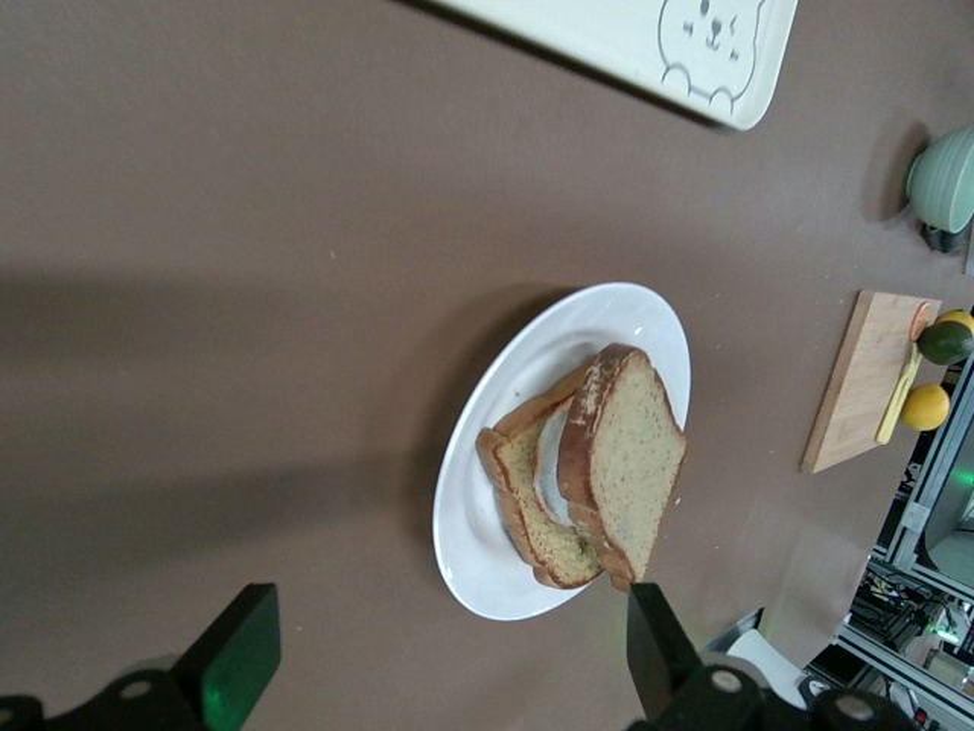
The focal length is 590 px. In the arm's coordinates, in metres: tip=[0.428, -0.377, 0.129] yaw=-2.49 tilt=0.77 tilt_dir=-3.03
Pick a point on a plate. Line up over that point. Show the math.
Plate: at (496, 524)
Going straight down, the gripper lands at: (273, 416)
Offset right in the image ≈ 0.116 m
Offset up in the image ≈ -0.118 m
Image right, in the arm's axes = (cos(yaw), sin(yaw)) = (cos(-2.49), sin(-2.49)) = (-0.795, -0.606)
Image up, in the arm's axes = (-sin(yaw), cos(yaw)) = (0.606, -0.795)
Move = offset right · image right + offset up · image up = 0.116 · (-0.795, -0.606) + (-0.118) · (0.606, -0.795) = (-0.164, 0.024) m
Goal = tip + move = (0.428, -0.377) + (-0.164, 0.024) = (0.264, -0.353) m
Distance to move = √((-0.164)² + 0.024²) = 0.166 m
Lined up before moving (within 0.02 m)? 0.166 ≥ 0.02, so no
